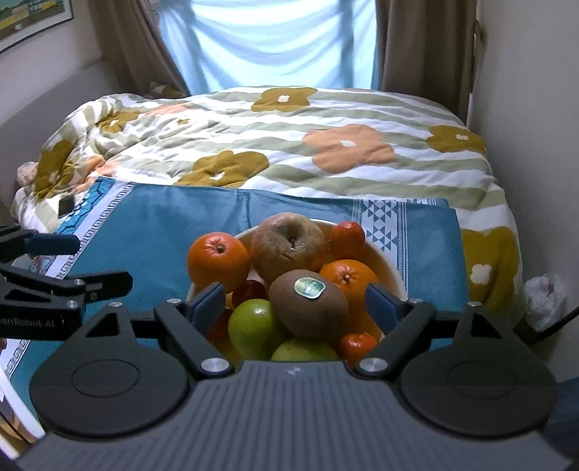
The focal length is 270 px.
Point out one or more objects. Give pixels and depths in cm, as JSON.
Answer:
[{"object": "kiwi", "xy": [307, 303], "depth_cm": 18.0}, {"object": "white bowl", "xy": [392, 270], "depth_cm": 24.1}]

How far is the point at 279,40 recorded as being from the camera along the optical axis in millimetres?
1285

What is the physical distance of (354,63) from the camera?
131.4 centimetres

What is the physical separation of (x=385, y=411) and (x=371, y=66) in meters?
1.621

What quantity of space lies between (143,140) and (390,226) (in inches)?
44.27

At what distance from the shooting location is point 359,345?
191mm

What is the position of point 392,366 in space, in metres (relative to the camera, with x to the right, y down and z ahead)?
(0.025, 0.036, 0.057)

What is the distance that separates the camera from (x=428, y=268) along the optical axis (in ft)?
0.881

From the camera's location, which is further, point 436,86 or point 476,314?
point 436,86

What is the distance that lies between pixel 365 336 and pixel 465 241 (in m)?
0.442

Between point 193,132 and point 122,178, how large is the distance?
1.115 feet

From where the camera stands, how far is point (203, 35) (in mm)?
1303

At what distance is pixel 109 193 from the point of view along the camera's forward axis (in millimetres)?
440

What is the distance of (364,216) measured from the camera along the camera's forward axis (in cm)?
34.2

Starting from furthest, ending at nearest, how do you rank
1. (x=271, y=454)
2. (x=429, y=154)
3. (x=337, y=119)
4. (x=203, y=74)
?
(x=203, y=74) → (x=337, y=119) → (x=429, y=154) → (x=271, y=454)

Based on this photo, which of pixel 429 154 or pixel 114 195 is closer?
pixel 114 195

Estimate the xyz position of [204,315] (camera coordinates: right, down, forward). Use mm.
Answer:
(-37, 38, 103)

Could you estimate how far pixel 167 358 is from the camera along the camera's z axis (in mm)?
56
